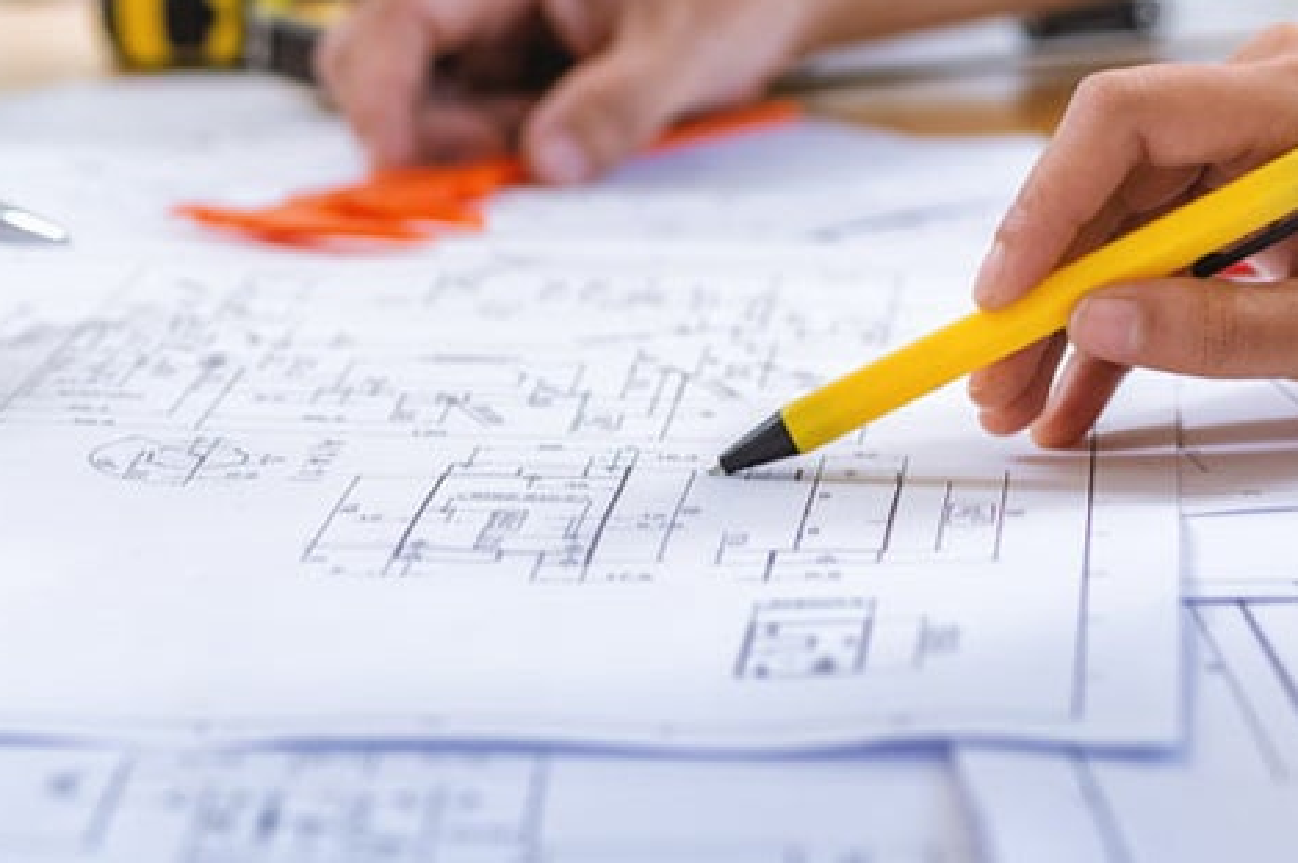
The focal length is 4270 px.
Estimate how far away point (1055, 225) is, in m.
0.766
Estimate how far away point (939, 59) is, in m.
1.369
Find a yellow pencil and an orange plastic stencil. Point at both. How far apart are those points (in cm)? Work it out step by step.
Yellow pencil: at (1108, 264), depth ≈ 76.2 cm
Orange plastic stencil: at (438, 192), depth ≈ 110.3 cm
Gap in the image plane ≈ 11.5 cm
Depth gap = 110.3 - 76.2 = 34.1 cm
Straight-line distance = sqrt(gap in the image plane^2 + depth gap^2) = sqrt(11.5^2 + 34.1^2) = 36.0 cm
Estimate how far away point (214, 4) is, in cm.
141.9
